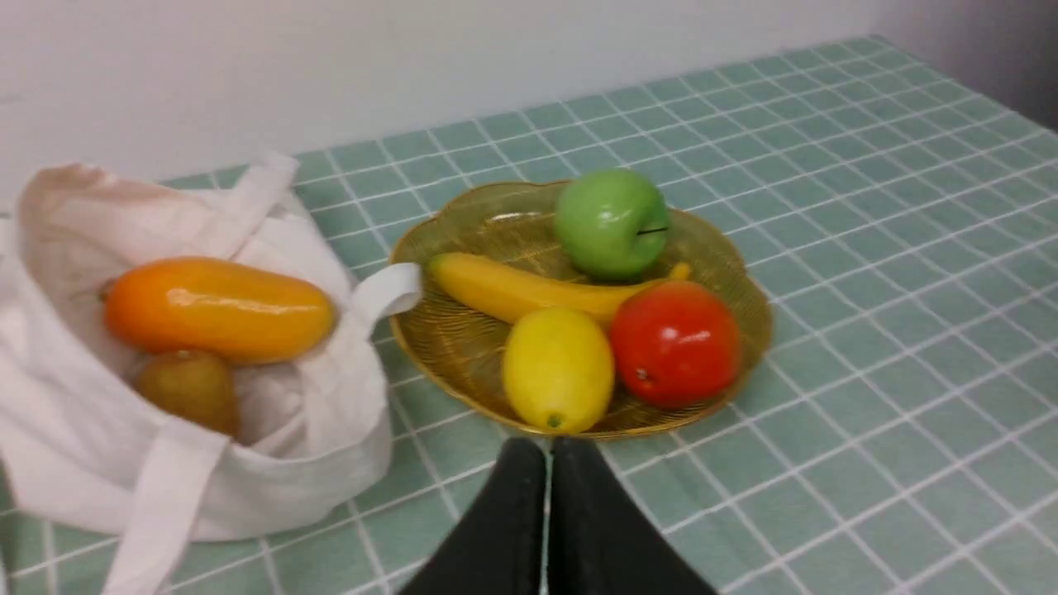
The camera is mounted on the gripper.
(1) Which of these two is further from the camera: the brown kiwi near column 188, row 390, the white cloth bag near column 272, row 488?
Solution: The brown kiwi is farther.
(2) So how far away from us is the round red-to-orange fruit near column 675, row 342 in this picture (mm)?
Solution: Around 411 millimetres.
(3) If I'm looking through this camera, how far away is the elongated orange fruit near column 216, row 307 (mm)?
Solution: Looks like 390 millimetres.
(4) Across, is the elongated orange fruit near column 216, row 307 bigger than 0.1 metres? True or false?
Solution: False.
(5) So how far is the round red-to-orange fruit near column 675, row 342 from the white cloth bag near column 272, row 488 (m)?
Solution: Just about 0.219 metres.
